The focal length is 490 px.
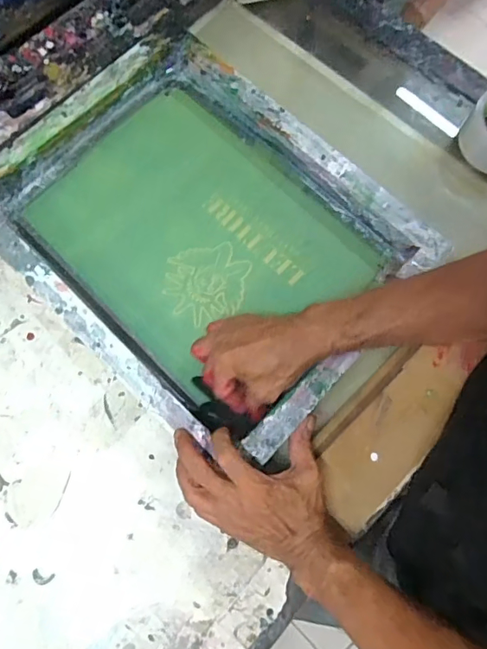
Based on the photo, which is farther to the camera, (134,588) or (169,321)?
(169,321)

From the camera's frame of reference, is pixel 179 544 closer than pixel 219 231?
Yes

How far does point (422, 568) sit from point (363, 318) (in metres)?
0.248

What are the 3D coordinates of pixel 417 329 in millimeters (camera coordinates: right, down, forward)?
(149, 4, 420)

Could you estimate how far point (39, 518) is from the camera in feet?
1.608

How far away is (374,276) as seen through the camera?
22.15 inches

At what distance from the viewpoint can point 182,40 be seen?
59.3cm

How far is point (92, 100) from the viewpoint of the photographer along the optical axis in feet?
1.861

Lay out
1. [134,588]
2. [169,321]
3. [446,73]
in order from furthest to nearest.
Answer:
[446,73] → [169,321] → [134,588]

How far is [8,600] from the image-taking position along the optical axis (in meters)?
0.467

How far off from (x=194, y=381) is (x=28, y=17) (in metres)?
0.745

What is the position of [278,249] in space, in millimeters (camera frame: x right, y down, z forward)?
(40, -88, 568)

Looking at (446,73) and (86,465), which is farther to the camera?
(446,73)

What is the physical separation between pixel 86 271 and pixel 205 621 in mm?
384

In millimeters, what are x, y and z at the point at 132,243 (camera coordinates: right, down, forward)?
(-131, -96, 570)

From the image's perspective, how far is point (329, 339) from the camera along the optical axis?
1.436 ft

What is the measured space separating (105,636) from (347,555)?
0.795 ft

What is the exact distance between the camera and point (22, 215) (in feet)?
1.864

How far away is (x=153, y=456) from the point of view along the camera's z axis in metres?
0.508

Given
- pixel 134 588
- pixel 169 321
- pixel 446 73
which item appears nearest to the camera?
pixel 134 588

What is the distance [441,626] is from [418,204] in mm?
432

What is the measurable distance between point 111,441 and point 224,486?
0.143 meters

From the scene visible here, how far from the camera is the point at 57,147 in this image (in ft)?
1.883
